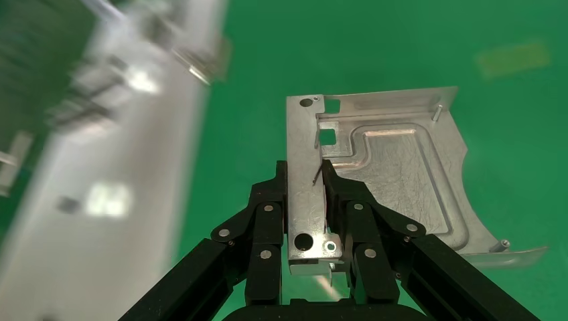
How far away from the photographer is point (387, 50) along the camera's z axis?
0.993ft

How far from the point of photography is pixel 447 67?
0.910ft

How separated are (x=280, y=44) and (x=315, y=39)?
44 mm

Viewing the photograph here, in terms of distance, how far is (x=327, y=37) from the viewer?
0.336 metres

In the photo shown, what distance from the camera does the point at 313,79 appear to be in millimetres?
318

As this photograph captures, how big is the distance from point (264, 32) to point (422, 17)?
7.29 inches

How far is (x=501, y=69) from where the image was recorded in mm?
263

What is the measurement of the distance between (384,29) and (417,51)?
47mm

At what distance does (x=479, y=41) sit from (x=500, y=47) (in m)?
0.019

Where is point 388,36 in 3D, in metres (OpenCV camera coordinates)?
(0.111, -0.137, 0.310)

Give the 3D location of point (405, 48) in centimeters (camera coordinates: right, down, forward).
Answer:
(12.4, -11.9, 29.8)

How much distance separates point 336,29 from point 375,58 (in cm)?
6.7

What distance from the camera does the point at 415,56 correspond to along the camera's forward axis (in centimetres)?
29.1

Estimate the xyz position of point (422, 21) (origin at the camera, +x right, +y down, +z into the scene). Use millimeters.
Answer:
(145, -151, 305)

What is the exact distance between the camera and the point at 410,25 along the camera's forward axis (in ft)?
1.009

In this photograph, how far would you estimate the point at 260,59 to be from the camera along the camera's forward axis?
14.08 inches

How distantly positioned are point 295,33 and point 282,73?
60mm

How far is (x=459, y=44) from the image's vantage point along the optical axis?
0.931 feet
